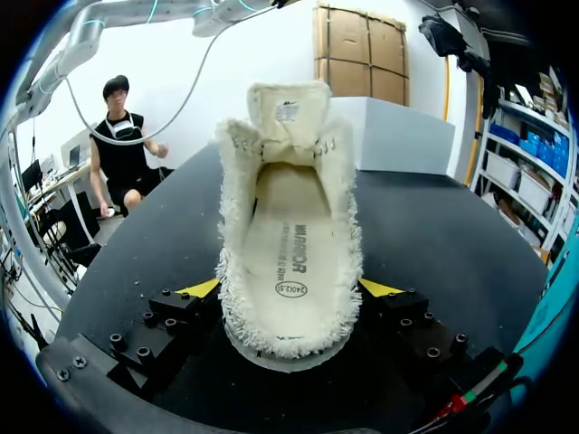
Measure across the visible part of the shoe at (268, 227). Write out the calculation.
Real span ≈ 7.1 cm
Endpoints: (220, 229), (357, 224)
Span in the image = √((357 - 220)² + (229 - 224)²) = 137 px
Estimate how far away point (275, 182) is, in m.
0.17
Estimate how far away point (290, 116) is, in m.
0.16
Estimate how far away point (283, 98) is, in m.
0.15
